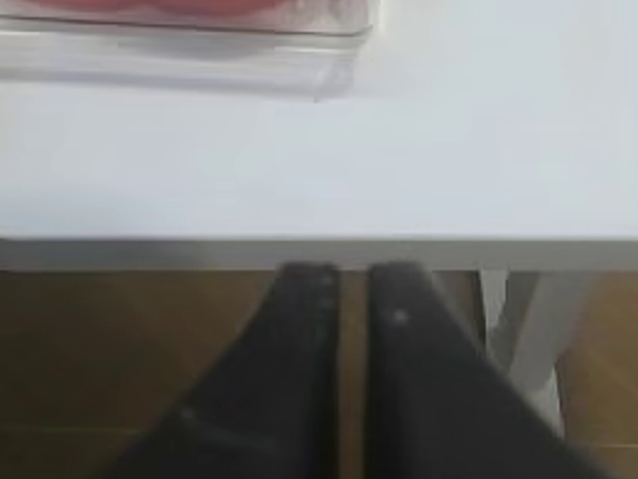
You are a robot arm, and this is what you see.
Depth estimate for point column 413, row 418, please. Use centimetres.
Roughly 8.7 centimetres from the viewpoint.

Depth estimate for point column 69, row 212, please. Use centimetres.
About 30.5 centimetres from the camera.

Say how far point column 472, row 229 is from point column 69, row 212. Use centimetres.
Best guess: 10.2 centimetres.

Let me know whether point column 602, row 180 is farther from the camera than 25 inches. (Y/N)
N

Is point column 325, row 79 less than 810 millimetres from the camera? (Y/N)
Y

